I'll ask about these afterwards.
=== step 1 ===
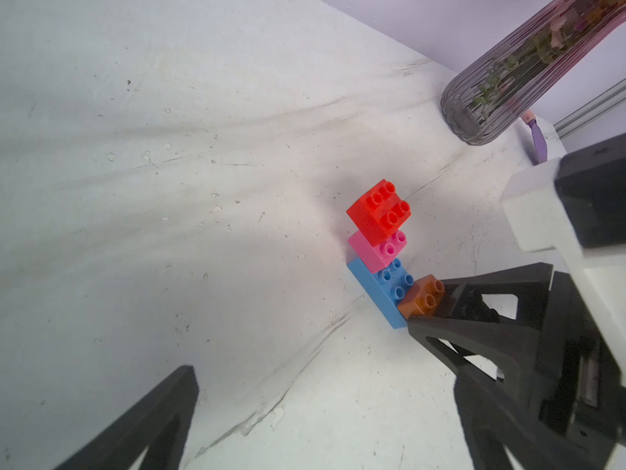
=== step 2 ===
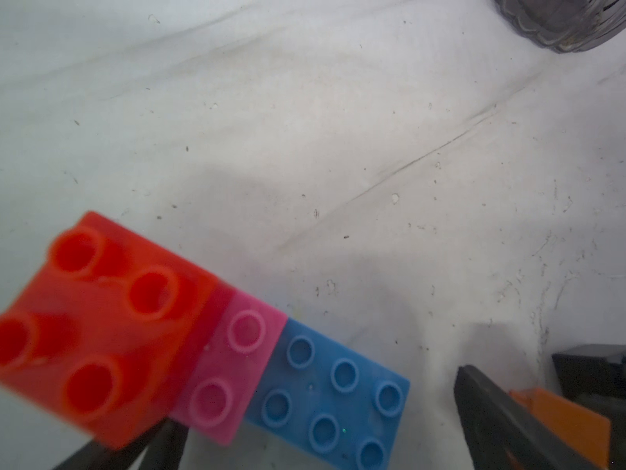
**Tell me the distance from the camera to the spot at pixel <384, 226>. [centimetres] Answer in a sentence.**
The depth is 12.6 cm.

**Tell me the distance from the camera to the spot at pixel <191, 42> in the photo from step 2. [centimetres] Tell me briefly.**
Looks like 14.7 cm.

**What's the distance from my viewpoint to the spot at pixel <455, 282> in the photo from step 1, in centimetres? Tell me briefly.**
18.9 cm, roughly.

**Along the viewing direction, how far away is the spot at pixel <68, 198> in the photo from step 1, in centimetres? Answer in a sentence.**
Its depth is about 15.9 cm.

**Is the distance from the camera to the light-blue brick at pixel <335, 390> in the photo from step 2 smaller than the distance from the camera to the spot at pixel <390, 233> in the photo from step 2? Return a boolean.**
true

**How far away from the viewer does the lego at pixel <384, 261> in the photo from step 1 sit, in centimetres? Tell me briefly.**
Around 18.5 cm.

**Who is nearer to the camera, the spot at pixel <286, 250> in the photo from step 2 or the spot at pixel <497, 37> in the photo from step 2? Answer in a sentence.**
It looks like the spot at pixel <286, 250> in the photo from step 2 is nearer.

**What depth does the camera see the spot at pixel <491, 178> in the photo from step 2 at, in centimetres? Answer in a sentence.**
I'd estimate 14.0 cm.

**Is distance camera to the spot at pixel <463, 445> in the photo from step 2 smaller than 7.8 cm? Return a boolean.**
false

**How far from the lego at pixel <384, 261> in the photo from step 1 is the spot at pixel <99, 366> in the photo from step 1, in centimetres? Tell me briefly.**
Looks like 16.9 cm.

